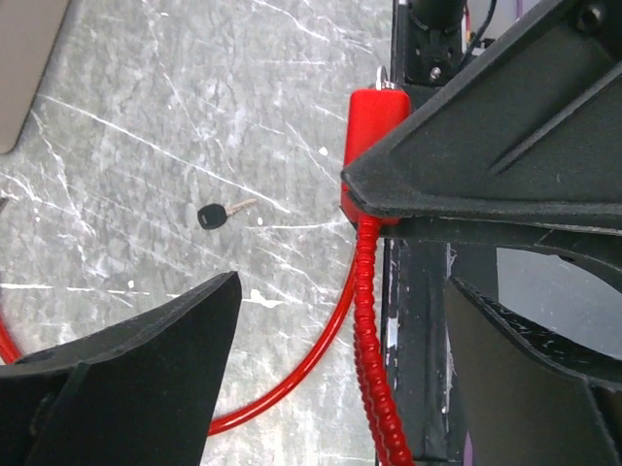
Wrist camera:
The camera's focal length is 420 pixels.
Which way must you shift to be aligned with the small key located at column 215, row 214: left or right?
Left, no doubt.
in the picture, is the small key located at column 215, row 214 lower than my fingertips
No.
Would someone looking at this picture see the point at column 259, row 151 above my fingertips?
Yes.
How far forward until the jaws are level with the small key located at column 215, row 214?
Roughly 215 millimetres.
